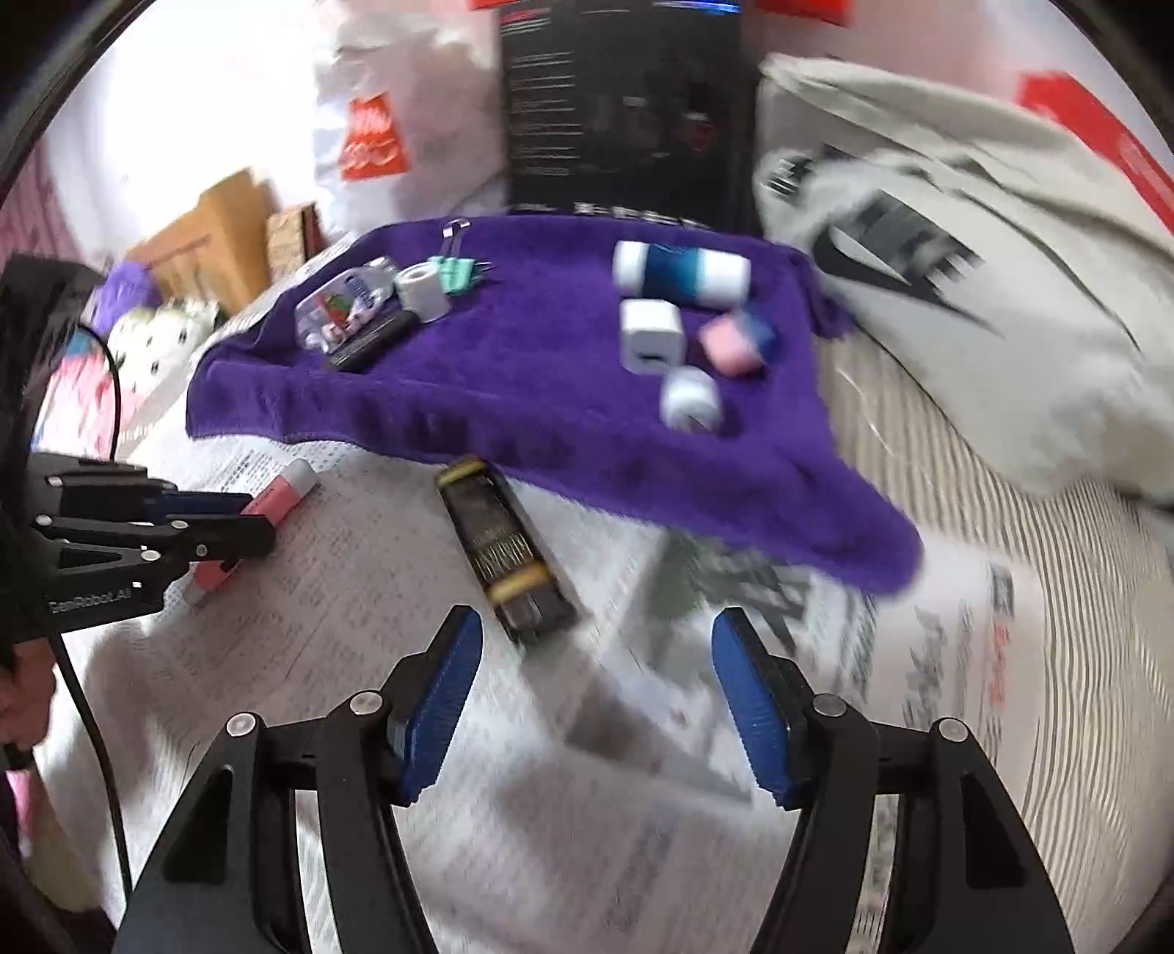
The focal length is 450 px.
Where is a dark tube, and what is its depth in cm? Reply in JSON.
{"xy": [507, 547], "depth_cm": 14.6}
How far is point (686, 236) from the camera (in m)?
0.26
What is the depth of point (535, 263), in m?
0.29
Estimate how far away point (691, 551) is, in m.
0.15
